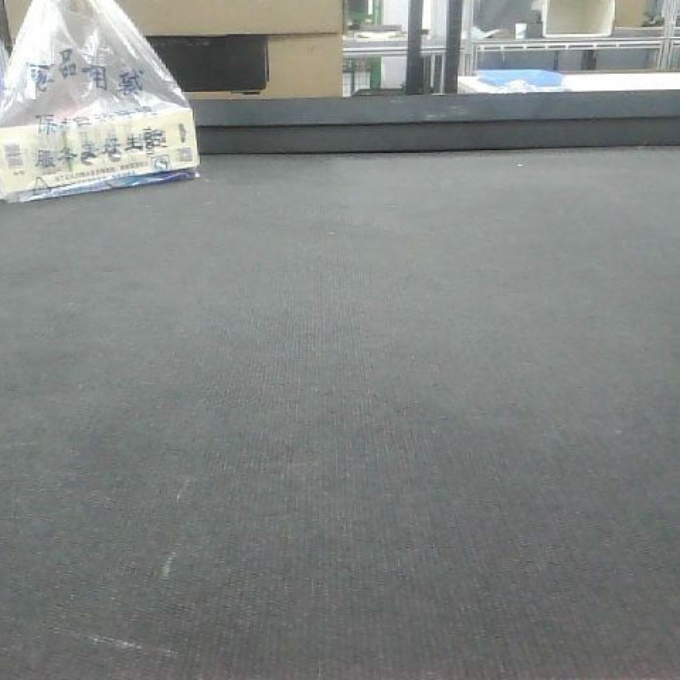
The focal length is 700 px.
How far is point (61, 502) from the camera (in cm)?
29.9
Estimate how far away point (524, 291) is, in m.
0.520
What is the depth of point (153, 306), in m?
0.506
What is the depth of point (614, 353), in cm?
42.0
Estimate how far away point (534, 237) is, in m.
0.637
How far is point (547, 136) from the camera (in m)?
1.023
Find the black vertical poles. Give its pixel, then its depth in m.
(414, 38), 2.049 m
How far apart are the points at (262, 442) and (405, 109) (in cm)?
78.3
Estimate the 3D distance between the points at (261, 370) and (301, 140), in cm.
70.4
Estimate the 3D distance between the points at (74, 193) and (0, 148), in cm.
9.1
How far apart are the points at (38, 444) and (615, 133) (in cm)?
94.4
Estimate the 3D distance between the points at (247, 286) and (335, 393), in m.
0.186
